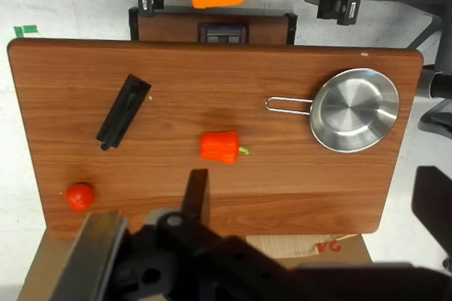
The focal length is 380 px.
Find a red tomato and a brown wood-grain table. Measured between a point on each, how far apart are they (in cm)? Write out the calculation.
Red tomato: pixel (80, 197), depth ~ 58.7 cm
Brown wood-grain table: pixel (148, 177), depth ~ 61.6 cm
Difference in the image plane ~ 10.1 cm
Depth difference = 61.6 - 58.7 = 2.9 cm
Straight-line distance = sqrt(difference in the image plane**2 + depth difference**2) = sqrt(10.1**2 + 2.9**2) = 10.5 cm
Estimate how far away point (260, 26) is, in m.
1.17
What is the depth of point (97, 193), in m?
0.62
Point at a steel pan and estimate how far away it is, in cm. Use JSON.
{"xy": [353, 109], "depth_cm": 57.9}
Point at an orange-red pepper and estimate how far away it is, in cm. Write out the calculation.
Position in the image: (220, 146)
Edge pixels: (224, 132), (224, 162)
Span in the image = 162 - 132 = 30 px
Real span ~ 4.6 cm
Depth = focal length * real span / span in the image = 380 * 4.6 / 30 = 58.3 cm
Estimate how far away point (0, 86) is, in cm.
126.2
